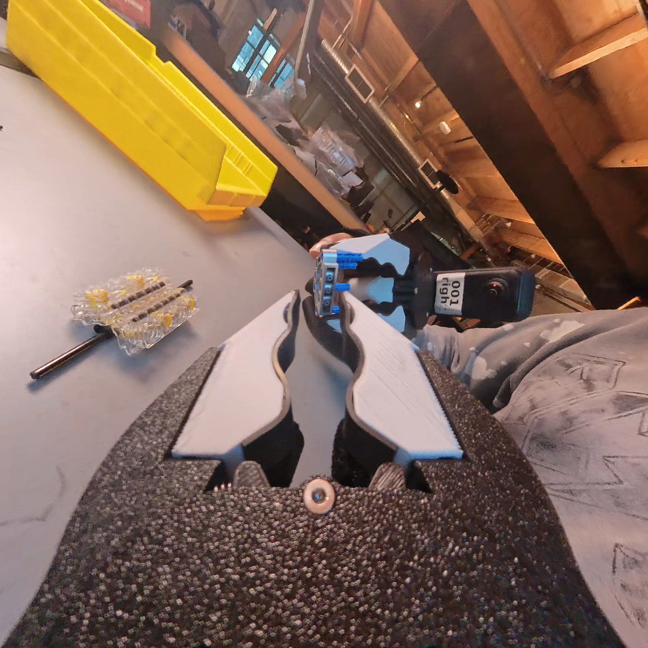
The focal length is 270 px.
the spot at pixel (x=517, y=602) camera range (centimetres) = 4.0
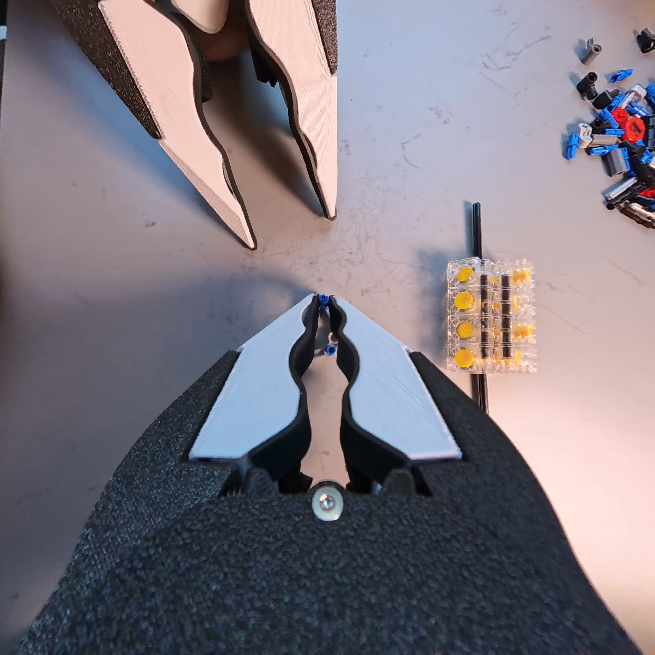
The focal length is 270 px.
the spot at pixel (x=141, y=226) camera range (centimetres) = 16.9
